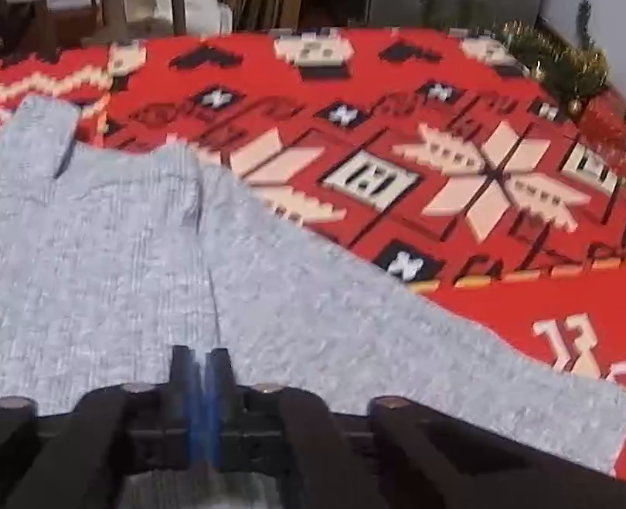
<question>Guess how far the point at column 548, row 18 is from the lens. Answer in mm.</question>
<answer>Around 1499mm.</answer>
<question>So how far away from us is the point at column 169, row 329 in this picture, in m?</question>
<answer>Around 0.183m.</answer>
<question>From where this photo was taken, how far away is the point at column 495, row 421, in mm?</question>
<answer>Around 175mm.</answer>
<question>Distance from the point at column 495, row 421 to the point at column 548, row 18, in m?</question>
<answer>Around 1.652m.</answer>
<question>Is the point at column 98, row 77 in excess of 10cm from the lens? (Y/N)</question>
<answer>Y.</answer>
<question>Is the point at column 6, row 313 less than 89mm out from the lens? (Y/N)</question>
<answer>N.</answer>
